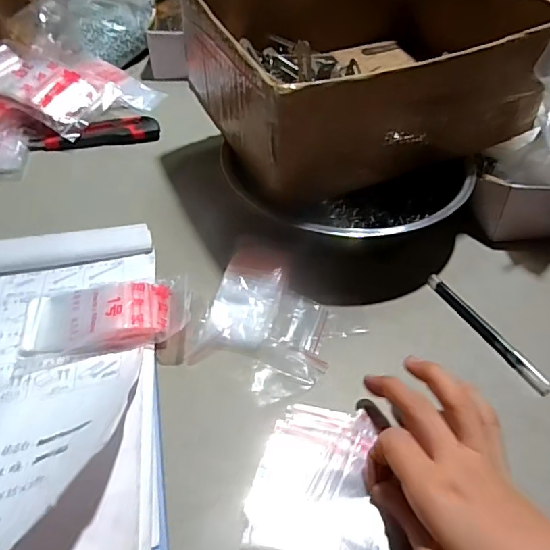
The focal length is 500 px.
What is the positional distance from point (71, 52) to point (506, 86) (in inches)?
23.33

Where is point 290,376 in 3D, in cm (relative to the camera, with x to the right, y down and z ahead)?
(1.4, 8.1, 40.1)

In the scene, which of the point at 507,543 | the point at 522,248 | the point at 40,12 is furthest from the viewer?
the point at 40,12

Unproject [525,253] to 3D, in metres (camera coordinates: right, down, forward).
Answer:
(0.262, -0.023, 0.505)

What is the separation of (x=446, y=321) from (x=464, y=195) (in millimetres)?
120

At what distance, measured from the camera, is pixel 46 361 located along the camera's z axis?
0.401 metres

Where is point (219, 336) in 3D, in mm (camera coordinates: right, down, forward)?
(-45, 51, 420)

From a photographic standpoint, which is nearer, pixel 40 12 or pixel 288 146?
pixel 288 146

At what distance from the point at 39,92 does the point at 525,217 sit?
0.575 meters

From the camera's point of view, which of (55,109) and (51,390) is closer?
(51,390)

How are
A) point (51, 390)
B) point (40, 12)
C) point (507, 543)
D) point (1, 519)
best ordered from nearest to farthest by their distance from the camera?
1. point (507, 543)
2. point (1, 519)
3. point (51, 390)
4. point (40, 12)

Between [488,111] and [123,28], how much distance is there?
0.555 metres

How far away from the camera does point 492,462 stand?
0.977 ft

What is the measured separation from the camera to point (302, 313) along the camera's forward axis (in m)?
0.439

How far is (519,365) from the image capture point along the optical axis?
1.322 ft

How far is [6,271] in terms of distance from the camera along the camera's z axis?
0.466 m

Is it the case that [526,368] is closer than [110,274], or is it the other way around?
[526,368]

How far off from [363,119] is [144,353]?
261mm

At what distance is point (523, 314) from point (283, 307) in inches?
8.61

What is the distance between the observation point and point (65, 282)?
1.496 ft

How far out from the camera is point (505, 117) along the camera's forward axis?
489 millimetres

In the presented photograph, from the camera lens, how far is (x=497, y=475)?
0.290 metres

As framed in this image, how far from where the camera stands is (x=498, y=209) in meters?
0.486
